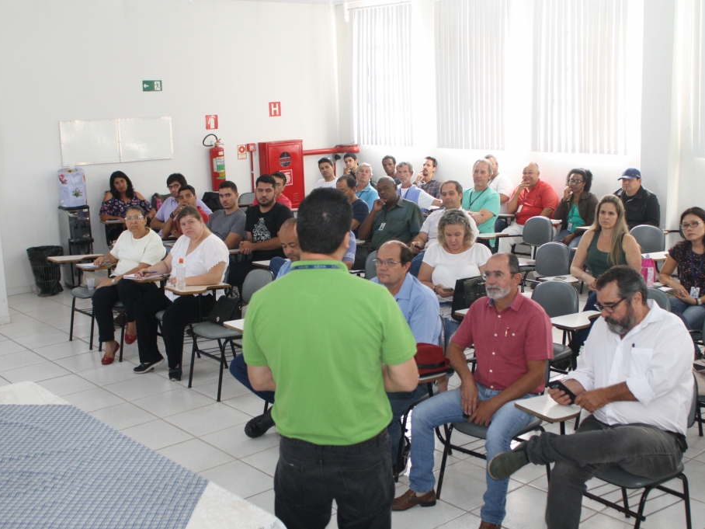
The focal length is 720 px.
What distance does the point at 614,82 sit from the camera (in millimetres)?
8917

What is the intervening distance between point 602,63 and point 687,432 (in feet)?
19.2

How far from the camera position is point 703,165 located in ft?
26.9

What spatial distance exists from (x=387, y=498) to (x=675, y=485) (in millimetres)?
2274

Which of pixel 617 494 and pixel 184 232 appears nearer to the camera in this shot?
pixel 617 494

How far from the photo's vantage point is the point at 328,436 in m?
2.13

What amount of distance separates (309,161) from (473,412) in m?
9.48

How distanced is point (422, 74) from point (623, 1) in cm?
361

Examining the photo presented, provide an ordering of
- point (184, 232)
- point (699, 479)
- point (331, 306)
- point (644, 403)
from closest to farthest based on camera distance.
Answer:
1. point (331, 306)
2. point (644, 403)
3. point (699, 479)
4. point (184, 232)

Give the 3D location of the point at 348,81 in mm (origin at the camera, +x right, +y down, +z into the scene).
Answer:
(-76, -3221, 12703)

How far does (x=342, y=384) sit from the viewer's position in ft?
6.84

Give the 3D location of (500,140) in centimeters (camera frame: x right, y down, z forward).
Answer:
(214, -179, 1050)

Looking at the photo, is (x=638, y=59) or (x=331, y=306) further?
(x=638, y=59)

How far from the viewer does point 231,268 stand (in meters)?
6.92

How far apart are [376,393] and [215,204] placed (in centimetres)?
857

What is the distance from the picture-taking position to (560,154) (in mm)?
9646

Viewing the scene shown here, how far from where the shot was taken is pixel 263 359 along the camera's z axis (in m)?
2.21

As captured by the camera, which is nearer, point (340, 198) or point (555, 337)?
point (340, 198)

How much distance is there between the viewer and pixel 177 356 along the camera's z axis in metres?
5.73

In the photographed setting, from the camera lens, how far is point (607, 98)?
9026 mm

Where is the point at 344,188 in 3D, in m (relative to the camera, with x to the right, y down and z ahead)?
(-0.09, -0.86, 8.20)

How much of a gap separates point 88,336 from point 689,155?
6.84 metres

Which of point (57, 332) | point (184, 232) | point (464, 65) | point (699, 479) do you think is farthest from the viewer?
point (464, 65)
